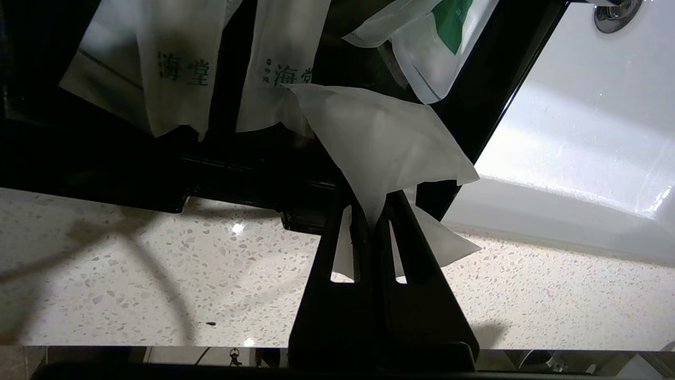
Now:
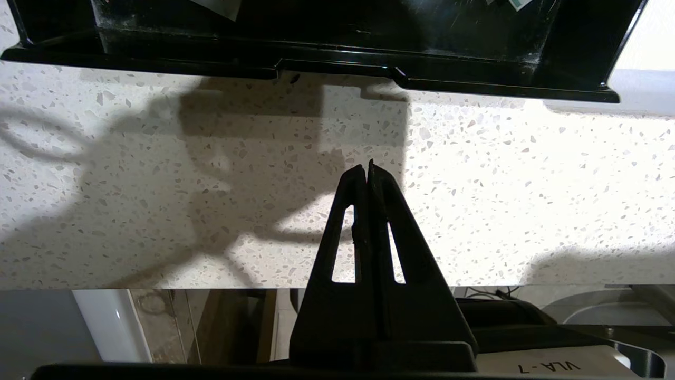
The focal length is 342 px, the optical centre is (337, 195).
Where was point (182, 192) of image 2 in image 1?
[69, 258]
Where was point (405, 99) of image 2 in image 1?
hidden
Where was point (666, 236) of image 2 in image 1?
[483, 316]
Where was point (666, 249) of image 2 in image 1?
[482, 326]
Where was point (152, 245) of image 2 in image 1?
[22, 303]
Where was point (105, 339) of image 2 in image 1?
out of view
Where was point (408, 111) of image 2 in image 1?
hidden
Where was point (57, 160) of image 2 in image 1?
out of view
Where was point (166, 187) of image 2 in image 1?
[52, 252]
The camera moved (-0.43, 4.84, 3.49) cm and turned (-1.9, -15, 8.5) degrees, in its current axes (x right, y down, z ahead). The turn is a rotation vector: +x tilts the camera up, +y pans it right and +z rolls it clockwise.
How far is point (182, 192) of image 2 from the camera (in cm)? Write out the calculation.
In image 1: (69, 258)
Lens distortion: small
Corrected for the turn = (69, 258) rotated by (1.9, 15, -8.5) degrees = (201, 265)
Parallax in y = 265 - 192 = 73 px
Pixels from centre = 265 - 195 = 70 px
Depth = (focal length * move down - pixels from centre * move ahead) / parallax = (342 * 4.84 - 70 * 3.49) / 73 = (1655.28 - 244.3) / 73 = 1410.98 / 73 = 19.3 cm
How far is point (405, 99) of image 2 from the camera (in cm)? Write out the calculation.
In image 1: hidden, so can't triangulate
Estimated depth ~ 17.7 cm
